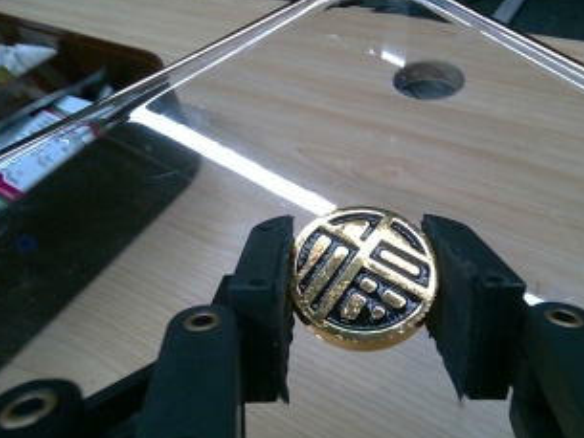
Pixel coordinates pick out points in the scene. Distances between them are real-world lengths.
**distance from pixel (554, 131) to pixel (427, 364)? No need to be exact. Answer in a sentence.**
The distance is about 17 cm.

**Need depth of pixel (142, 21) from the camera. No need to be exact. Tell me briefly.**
About 43 cm from the camera.

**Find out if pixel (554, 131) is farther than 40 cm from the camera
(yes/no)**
No.

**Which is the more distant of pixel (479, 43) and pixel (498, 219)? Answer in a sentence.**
I think pixel (479, 43).

